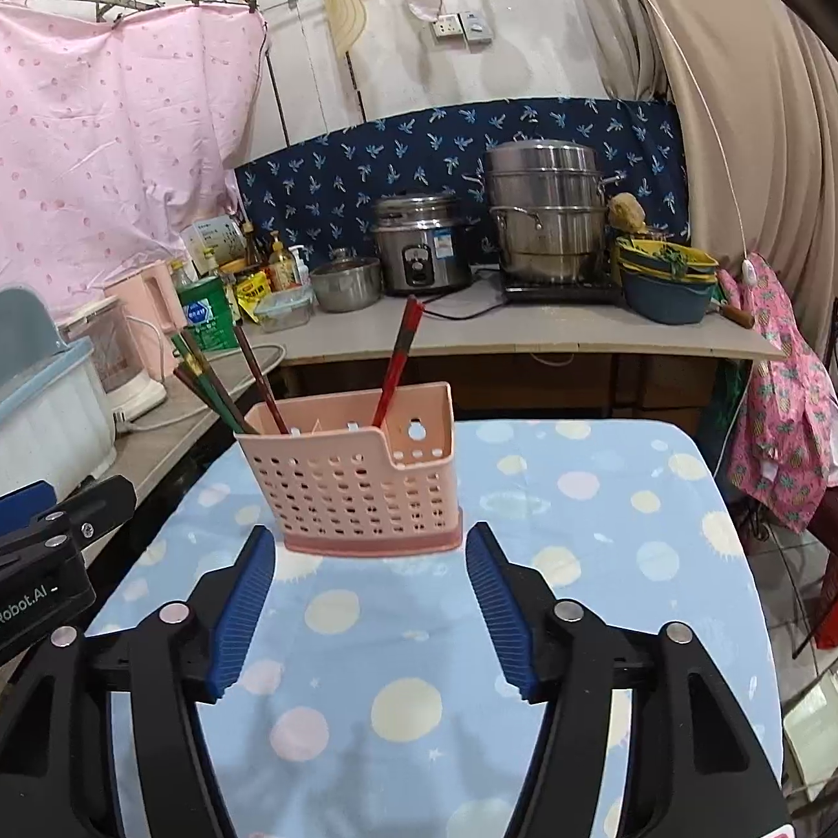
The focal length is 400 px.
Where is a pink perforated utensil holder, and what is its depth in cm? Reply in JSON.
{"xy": [348, 489], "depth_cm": 34.0}
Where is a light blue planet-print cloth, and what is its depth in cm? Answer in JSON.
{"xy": [373, 716], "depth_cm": 24.5}
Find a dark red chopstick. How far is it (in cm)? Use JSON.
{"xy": [412, 310], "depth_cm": 28.6}
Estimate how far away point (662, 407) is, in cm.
73.3
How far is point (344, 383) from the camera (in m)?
0.899
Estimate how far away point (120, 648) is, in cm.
6.4
